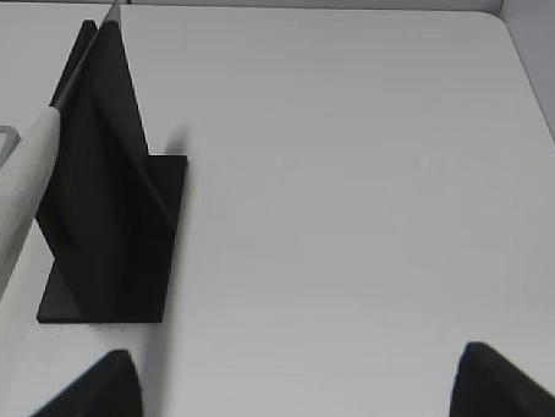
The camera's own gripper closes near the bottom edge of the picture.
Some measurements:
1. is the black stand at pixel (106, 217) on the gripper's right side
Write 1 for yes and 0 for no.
0
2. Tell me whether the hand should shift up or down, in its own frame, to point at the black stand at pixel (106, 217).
Down.
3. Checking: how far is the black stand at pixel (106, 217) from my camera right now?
~0.355 m.
